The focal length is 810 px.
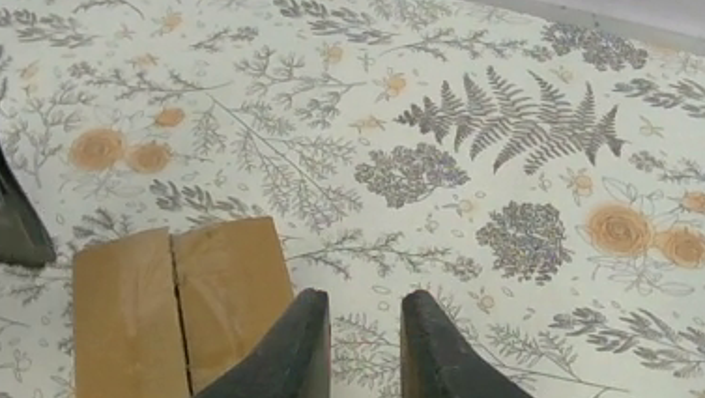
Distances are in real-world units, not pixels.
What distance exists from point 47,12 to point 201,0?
4.99 inches

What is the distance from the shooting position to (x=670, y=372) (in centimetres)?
44.9

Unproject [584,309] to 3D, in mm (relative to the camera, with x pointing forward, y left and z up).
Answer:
(476, -137, -65)

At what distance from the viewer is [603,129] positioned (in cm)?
56.0

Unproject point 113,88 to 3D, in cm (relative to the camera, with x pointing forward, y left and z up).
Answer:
(61.1, 17.9, 8.3)

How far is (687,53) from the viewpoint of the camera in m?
0.60

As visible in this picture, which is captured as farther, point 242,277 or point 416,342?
point 242,277

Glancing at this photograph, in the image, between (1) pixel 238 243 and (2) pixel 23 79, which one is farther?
(2) pixel 23 79

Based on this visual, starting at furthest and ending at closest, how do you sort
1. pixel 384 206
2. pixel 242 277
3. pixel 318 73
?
pixel 318 73
pixel 384 206
pixel 242 277

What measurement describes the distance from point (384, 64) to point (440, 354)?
0.52 metres

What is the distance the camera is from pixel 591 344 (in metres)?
0.46

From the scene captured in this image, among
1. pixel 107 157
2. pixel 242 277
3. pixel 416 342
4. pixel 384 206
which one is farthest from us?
pixel 107 157

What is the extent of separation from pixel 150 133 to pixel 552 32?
0.31 m

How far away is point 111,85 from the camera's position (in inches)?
24.20

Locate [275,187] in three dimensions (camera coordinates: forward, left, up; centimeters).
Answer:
(54.5, 5.1, 0.8)

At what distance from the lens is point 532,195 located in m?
0.53

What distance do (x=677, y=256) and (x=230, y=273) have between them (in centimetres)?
28.8

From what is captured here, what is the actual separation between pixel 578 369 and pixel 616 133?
0.18 m

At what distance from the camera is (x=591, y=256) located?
49.8 cm

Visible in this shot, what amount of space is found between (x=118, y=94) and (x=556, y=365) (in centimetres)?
37.0

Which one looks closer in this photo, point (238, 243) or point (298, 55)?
point (238, 243)

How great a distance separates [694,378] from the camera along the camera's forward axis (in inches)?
17.56

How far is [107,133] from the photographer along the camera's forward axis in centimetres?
58.4
